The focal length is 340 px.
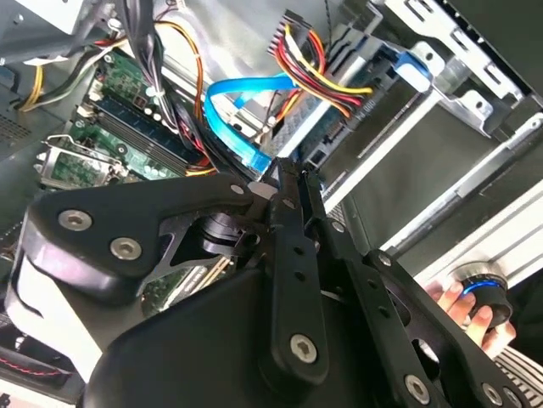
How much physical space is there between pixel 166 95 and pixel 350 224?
174 mm

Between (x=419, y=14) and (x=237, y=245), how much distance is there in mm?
115

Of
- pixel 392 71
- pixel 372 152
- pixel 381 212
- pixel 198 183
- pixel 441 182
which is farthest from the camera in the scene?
pixel 381 212

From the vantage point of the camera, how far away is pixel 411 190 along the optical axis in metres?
0.240

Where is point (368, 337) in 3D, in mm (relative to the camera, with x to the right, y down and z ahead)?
(22, 30, 76)

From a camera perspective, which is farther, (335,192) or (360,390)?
(335,192)

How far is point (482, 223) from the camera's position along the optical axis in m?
0.176

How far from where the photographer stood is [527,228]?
1.263 ft

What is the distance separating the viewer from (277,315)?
6.7 centimetres

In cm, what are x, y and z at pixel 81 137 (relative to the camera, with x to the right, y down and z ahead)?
(-18.3, -6.3, 32.4)

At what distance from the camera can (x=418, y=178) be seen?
238mm

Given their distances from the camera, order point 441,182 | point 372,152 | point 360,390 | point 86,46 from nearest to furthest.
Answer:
point 360,390, point 372,152, point 441,182, point 86,46

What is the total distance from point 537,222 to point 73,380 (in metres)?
0.507

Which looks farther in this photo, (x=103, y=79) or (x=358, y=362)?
(x=103, y=79)

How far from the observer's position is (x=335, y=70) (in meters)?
0.199

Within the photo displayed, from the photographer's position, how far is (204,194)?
0.100 metres

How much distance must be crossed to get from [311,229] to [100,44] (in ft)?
0.784

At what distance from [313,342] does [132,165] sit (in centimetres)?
31.8

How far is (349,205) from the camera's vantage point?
303mm

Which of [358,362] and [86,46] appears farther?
[86,46]

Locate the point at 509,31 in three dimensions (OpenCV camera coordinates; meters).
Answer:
(0.094, -0.067, 0.130)

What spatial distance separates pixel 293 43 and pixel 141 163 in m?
0.227

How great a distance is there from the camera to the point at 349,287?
0.092 metres
